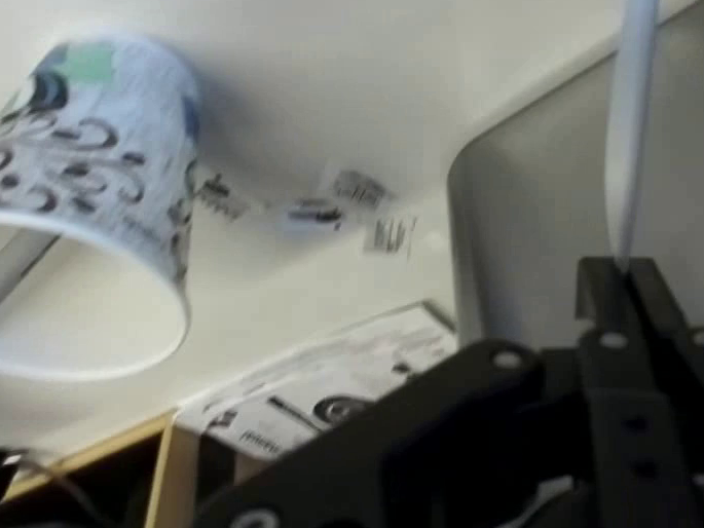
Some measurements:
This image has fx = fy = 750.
**Let me know the depth of the cup at (93, 139). Use meters. Just the number.**
0.259

**depth of the spot at pixel (236, 14)
Use meters. Just the number.**
0.301

**distance from camera to the spot at pixel (368, 14)? Use meters. Just the number.**
0.297

**As seen in the photo, which lies farther from the camera: the spot at pixel (656, 140) or the spot at pixel (267, 109)?**
spot at pixel (267, 109)

**How far off is the spot at pixel (78, 421) from whoever took this picture? Use meters. Just the number.**
0.552

